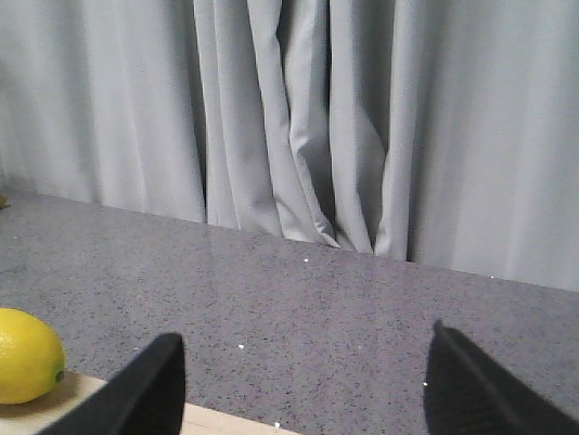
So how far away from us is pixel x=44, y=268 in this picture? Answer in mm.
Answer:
Roughly 635mm from the viewpoint.
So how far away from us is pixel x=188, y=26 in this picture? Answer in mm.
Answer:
Roughly 691mm from the viewpoint.
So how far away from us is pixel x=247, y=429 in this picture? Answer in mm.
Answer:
Roughly 363mm from the viewpoint.
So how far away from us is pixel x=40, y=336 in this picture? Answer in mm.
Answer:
Roughly 382mm from the viewpoint.
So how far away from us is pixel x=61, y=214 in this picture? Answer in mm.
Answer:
Roughly 792mm from the viewpoint.
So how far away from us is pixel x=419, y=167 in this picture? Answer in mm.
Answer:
Roughly 609mm from the viewpoint.
